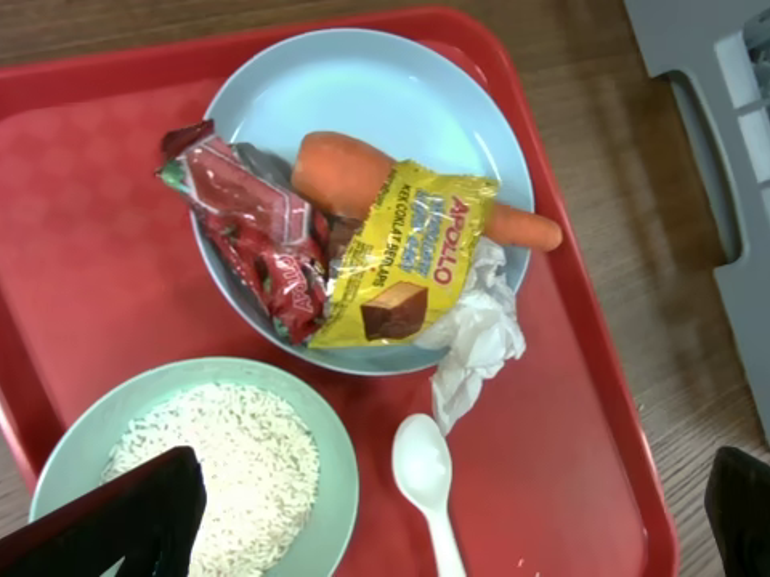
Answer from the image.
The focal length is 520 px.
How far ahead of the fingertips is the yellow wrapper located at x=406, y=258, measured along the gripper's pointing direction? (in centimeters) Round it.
13 cm.
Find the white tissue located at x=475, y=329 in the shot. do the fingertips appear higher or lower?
Lower.
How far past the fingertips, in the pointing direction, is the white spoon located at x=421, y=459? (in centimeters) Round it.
14 cm.
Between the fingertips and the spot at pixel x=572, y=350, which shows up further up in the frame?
The spot at pixel x=572, y=350.
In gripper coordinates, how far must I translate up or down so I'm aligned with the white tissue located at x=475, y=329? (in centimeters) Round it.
6 cm down.
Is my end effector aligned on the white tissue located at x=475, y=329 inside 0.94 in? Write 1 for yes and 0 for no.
0
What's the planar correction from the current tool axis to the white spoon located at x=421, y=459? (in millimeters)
20 mm to the left, then 133 mm down.
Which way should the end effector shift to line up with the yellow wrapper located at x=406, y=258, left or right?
Left.
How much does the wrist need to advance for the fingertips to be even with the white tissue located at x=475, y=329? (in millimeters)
147 mm.
